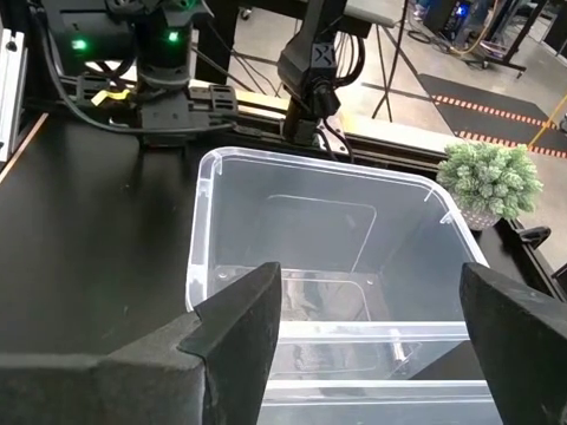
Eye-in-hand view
Give me the depth of the small green plant. I need it in cm. Tell me briefly.
Answer:
Somewhere near 55 cm.
gripper aperture needed for the small green plant? I need it in cm. Tell me briefly.
Answer:
Around 11 cm across.
Longest visible extent of the small green plant? I need it in cm. Tell me briefly.
Answer:
It comes to about 15 cm.
